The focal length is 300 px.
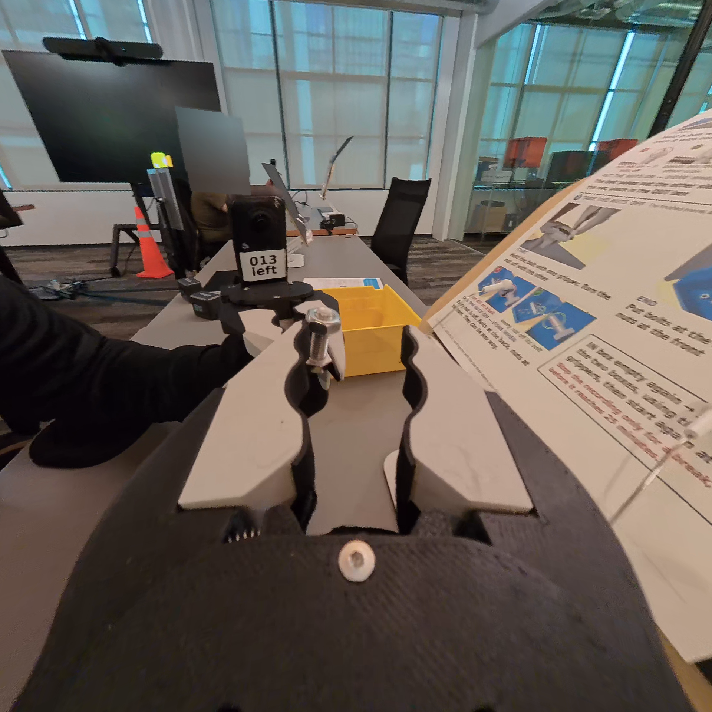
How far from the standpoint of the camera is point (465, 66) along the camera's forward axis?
3.899m

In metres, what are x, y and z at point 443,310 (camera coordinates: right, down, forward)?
(0.097, -0.050, 0.330)

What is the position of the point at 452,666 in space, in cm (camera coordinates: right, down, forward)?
(1.3, 4.1, 3.9)

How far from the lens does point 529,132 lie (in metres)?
4.453

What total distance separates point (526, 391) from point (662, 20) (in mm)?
6692

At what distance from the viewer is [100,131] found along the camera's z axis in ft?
9.298

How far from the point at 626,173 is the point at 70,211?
6.163m

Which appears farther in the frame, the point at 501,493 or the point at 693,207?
the point at 693,207

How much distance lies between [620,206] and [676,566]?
25.0 centimetres

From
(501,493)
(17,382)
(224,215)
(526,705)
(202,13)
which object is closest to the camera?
(526,705)

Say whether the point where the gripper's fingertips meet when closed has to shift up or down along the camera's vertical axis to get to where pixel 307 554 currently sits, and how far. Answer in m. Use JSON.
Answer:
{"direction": "down", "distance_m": 0.048}

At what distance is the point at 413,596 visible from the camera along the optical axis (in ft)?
0.150

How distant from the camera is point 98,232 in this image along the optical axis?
4.426m

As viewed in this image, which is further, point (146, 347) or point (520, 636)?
point (146, 347)

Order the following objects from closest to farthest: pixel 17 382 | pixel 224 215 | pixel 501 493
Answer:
pixel 501 493 → pixel 17 382 → pixel 224 215

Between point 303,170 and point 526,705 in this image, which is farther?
point 303,170

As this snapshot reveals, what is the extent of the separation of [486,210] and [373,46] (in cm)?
269.2

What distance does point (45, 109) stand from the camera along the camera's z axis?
106.44 inches

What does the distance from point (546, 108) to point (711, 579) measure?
6.192 meters

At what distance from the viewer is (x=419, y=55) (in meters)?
4.115

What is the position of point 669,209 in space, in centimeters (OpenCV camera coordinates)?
(21.7, -10.2, 20.7)

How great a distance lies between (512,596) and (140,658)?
53 millimetres

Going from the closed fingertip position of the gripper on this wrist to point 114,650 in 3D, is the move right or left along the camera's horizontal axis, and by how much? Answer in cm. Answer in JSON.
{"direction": "left", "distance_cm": 3.3}

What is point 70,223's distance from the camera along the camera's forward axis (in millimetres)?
4316

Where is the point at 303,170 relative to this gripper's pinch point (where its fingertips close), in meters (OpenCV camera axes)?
(-0.816, -2.856, 4.457)

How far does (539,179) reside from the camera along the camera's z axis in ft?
14.677

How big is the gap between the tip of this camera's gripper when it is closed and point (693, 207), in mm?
239
